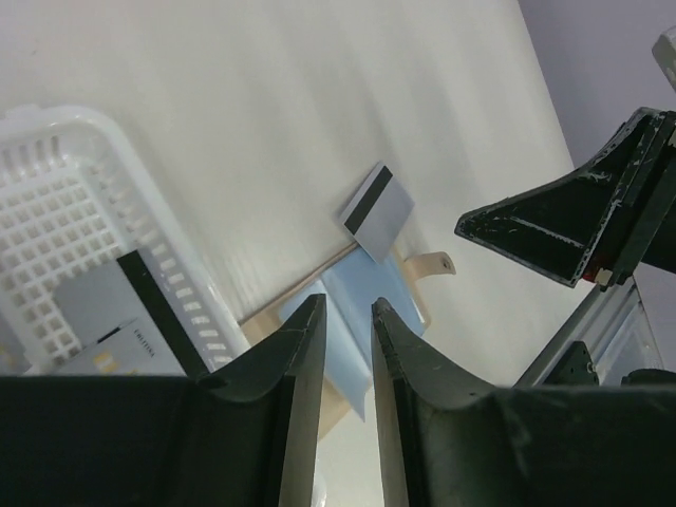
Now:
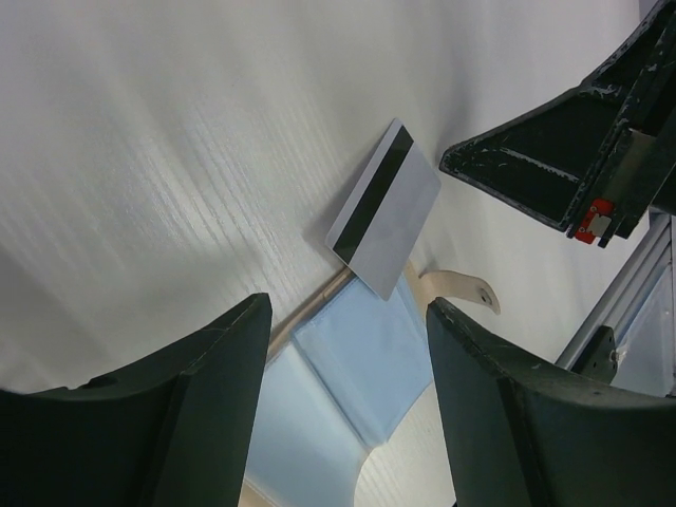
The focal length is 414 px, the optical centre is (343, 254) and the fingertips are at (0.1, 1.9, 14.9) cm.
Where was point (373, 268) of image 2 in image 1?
[370, 244]
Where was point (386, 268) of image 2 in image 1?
[378, 245]
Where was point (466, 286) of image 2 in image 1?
[434, 260]
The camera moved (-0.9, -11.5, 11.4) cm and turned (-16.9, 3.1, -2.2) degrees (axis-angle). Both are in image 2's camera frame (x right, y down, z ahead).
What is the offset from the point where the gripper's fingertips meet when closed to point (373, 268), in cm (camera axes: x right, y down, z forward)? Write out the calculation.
Match in image 1: (370, 244)
Lens distortion: small
Without the rotation = (370, 244) rotated by (16.9, -3.1, 2.2) degrees = (351, 118)
Disparity in y = 118 - 268 = -150 px
Pixels from centre = 118 - 254 = -136 px
Depth = (focal length × move down - pixels from centre × move ahead) / disparity = (414 × (-11.5) - (-136) × 11.4) / (-150) = (-4761 - (-1550.4)) / (-150) = -3210.6 / (-150) = 21.4 cm
Right of the camera = (x - centre x) × depth / focal length = (373 - 343) × 21.4 / 414 = 1.6 cm
Down from the camera = (y - centre y) × depth / focal length = (268 - 254) × 21.4 / 414 = 0.7 cm
From the fingertips = (right, down, depth) - fingertips = (1.6, 0.7, 21.4) - (0.1, 1.9, 14.9) = (1.5, -1.2, 6.5) cm
Between the fingers? no
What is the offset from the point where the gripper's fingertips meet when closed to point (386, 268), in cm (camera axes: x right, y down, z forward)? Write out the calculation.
Match in image 1: (378, 245)
Lens distortion: small
Without the rotation = (378, 245) rotated by (16.9, -3.1, 2.2) degrees = (359, 120)
Disparity in y = 120 - 268 = -148 px
Pixels from centre = 120 - 254 = -134 px
Depth = (focal length × move down - pixels from centre × move ahead) / disparity = (414 × (-11.5) - (-134) × 11.4) / (-148) = (-4761 - (-1527.6)) / (-148) = -3233.4 / (-148) = 21.8 cm
Right of the camera = (x - centre x) × depth / focal length = (386 - 343) × 21.8 / 414 = 2.3 cm
Down from the camera = (y - centre y) × depth / focal length = (268 - 254) × 21.8 / 414 = 0.7 cm
From the fingertips = (right, down, depth) - fingertips = (2.3, 0.7, 21.8) - (0.1, 1.9, 14.9) = (2.2, -1.2, 6.9) cm
Between the fingers? no
